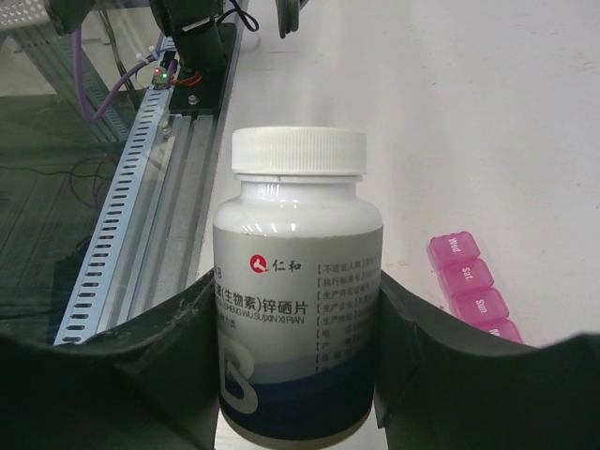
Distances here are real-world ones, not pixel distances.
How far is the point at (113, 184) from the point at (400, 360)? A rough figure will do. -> Roughly 436 millimetres
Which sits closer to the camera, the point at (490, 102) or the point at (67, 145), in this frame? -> The point at (490, 102)
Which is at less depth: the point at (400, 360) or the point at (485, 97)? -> The point at (400, 360)
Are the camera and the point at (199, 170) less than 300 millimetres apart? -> No
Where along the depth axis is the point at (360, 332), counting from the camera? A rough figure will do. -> Roughly 100 millimetres
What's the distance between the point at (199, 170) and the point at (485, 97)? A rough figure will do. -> Roughly 368 millimetres
